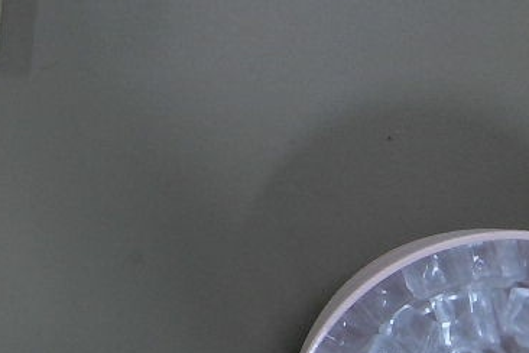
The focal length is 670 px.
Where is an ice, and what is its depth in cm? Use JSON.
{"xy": [464, 313], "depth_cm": 31.4}
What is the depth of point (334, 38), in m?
0.379
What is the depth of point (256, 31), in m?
0.381
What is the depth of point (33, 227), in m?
0.390
